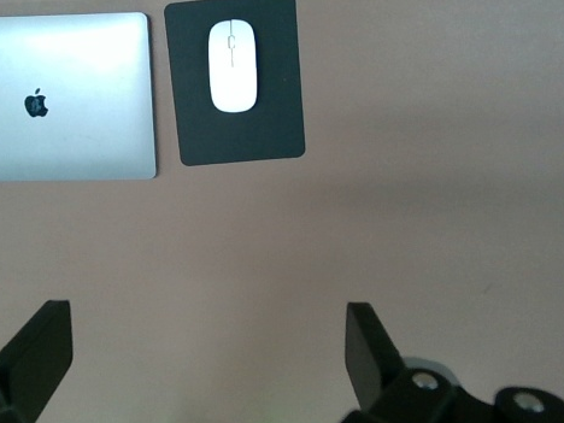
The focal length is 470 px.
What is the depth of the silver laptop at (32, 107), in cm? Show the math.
True size ≈ 21.0 cm
Endpoints: (30, 17), (35, 180)
Size in pixels = √((35 - 30)² + (180 - 17)²) = 163 px
Depth = focal length × true size / size in pixels = 470 × 21.0 / 163 = 60.6 cm
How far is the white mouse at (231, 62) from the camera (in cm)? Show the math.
True size ≈ 11.2 cm
Endpoints: (230, 21), (234, 112)
Size in pixels = √((234 - 230)² + (112 - 21)²) = 91 px
Depth = focal length × true size / size in pixels = 470 × 11.2 / 91 = 57.8 cm
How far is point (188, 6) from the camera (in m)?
0.579
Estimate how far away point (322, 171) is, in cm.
61.4
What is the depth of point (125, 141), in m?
0.607
